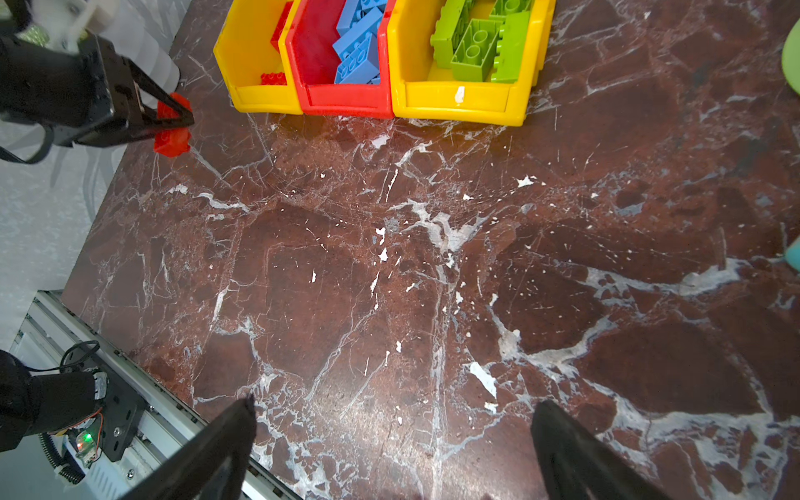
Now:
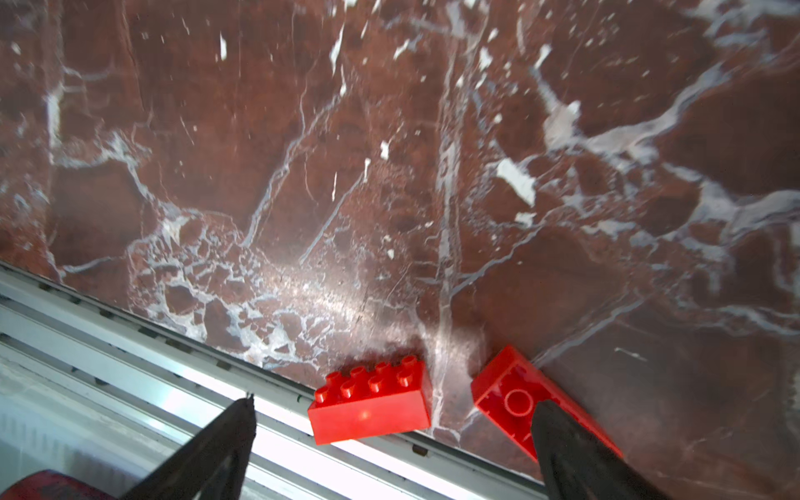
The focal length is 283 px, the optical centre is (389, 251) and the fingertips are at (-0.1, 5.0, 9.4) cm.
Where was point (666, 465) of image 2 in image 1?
out of view
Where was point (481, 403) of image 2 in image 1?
out of view
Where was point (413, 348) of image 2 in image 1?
out of view
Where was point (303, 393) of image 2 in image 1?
out of view
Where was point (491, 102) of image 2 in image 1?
[463, 323]
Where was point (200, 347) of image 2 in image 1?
[264, 473]
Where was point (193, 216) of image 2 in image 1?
[279, 374]
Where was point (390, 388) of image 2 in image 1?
out of view
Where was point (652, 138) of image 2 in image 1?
[572, 359]
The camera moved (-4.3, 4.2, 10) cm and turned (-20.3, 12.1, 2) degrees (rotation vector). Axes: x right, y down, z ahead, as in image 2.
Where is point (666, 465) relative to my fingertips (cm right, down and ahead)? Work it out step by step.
In image 1: out of view, so can't triangulate
Estimated depth ≈ 15.2 cm
Right of the camera ≈ 15.0 cm
Down from the camera ≈ 10.8 cm
From the fingertips = (right, down, depth) - fingertips = (15.0, 10.8, 15.2) - (-0.1, 5.0, 9.4) = (15.1, 5.8, 5.8) cm
Would closing now pinch that exact spot? no
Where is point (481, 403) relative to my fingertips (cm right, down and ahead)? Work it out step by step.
In image 1: out of view, so can't triangulate
Estimated depth ≈ 14.4 cm
Right of the camera ≈ 4.7 cm
Down from the camera ≈ 7.3 cm
From the fingertips = (right, down, depth) - fingertips = (4.7, 7.3, 14.4) - (-0.1, 5.0, 9.4) = (4.8, 2.3, 5.0) cm
Would closing now pinch that exact spot? no
